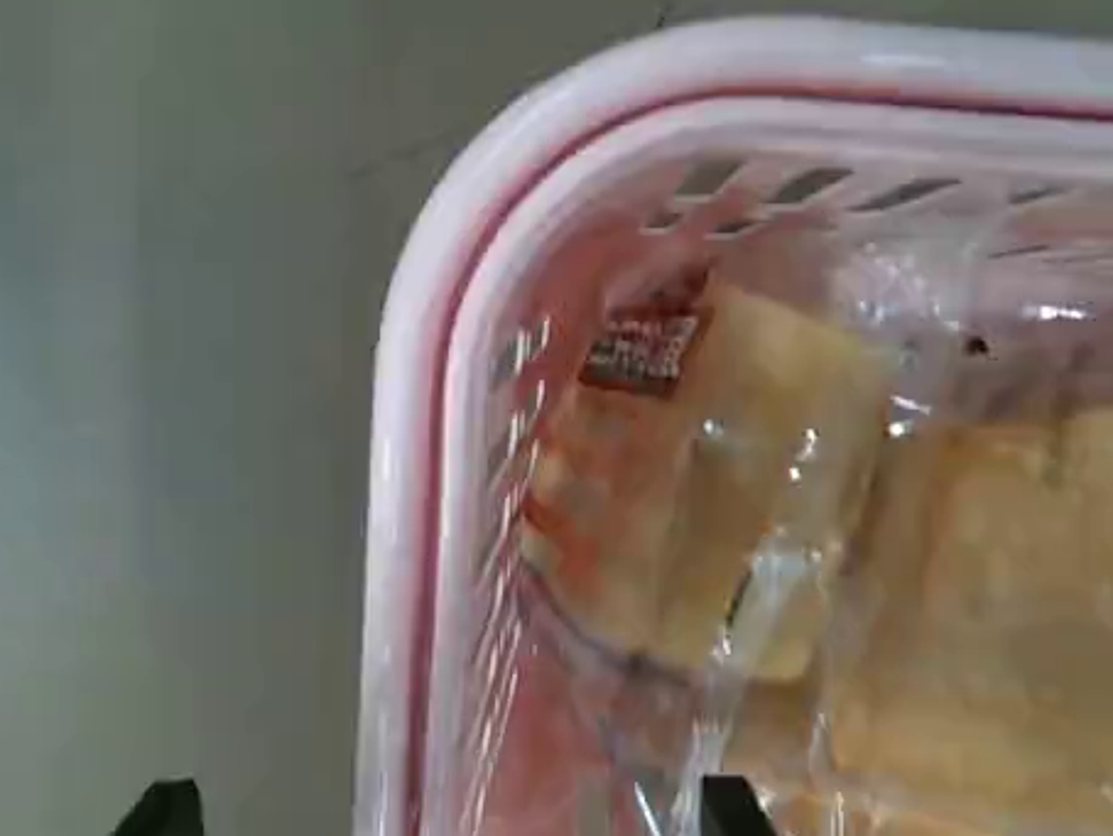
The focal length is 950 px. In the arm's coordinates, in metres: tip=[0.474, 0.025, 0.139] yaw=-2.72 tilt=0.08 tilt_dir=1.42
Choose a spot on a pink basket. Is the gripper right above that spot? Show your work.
Pink basket: pixel (695, 138)
Spot straight below the gripper: (458, 795)
Error right in the picture ≈ 0.033 m
Error up in the picture ≈ 0.100 m
Picture right, in the arm's axes = (cos(yaw), sin(yaw)) = (cos(-2.72), sin(-2.72)) = (-0.912, -0.409)
Picture up, in the arm's axes = (-sin(yaw), cos(yaw)) = (0.409, -0.912)
Move = error right * picture right + error up * picture up = 0.033 * (-0.912, -0.409) + 0.100 * (0.409, -0.912) = (0.011, -0.105) m
Target = tip + move = (0.474, 0.025) + (0.011, -0.105) = (0.485, -0.080) m
Length of the move = sqrt(0.011^2 + (-0.105)^2) = 0.106 m
Lined up (within 0.02 m)? 0.106 >= 0.02, so no
